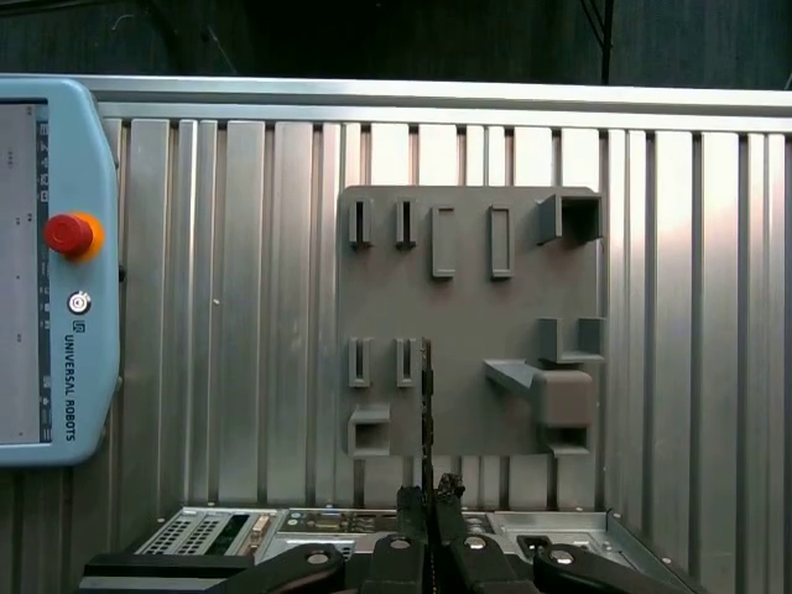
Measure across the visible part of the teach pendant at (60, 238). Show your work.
Physical size ≈ 29.1 cm
Endpoints: (60, 78), (60, 464)
Size in the image = 464 - 78 = 386 px
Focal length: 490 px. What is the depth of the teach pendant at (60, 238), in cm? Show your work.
Distance = focal length * physical size / size in the image = 490 * 29.1 / 386 = 36.9 cm
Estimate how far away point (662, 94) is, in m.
0.407
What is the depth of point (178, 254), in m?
0.399
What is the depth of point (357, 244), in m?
0.384
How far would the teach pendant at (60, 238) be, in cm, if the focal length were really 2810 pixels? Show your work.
Distance = focal length * physical size / size in the image = 2810 * 29.1 / 386 = 211.8 cm
